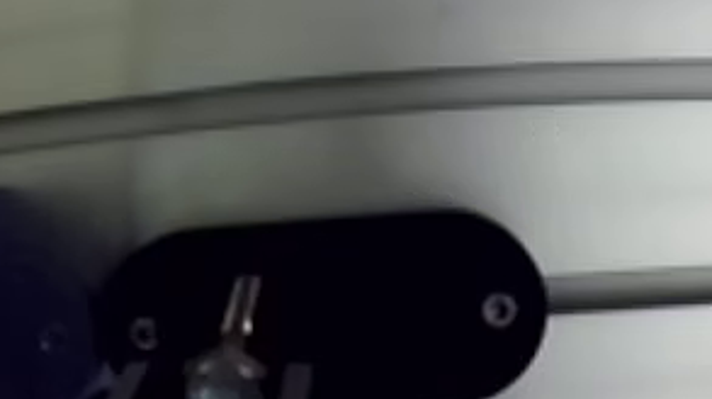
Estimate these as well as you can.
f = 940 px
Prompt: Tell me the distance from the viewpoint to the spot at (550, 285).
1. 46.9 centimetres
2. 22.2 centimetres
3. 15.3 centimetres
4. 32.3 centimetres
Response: 2

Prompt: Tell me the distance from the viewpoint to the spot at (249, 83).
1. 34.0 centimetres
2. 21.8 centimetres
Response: 2

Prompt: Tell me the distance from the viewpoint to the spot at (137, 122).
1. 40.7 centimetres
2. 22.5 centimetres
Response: 2

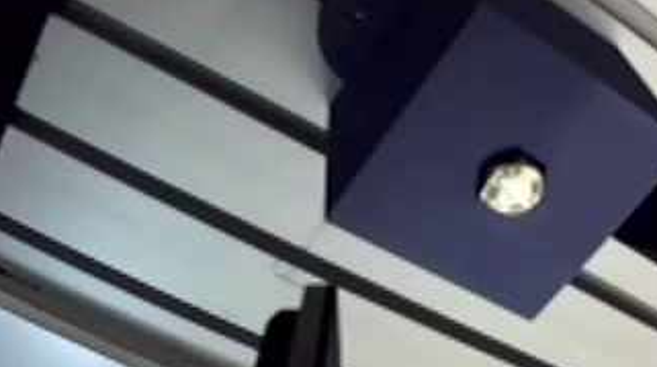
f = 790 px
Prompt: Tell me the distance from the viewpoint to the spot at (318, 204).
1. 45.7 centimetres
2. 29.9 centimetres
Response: 2

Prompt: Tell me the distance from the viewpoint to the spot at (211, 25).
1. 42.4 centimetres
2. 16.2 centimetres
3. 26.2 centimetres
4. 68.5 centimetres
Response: 3

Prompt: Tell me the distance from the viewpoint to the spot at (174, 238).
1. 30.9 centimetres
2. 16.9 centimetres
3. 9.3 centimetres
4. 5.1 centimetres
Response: 1

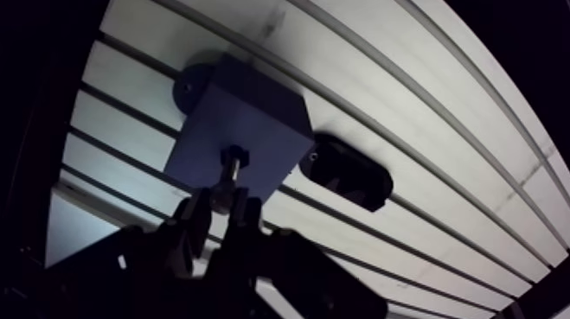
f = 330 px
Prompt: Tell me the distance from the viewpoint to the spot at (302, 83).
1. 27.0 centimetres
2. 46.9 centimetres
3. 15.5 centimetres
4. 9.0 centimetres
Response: 1

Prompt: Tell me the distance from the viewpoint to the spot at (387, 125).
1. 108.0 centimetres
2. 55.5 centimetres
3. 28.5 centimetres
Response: 3

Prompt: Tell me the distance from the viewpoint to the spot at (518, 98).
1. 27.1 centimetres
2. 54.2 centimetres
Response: 1

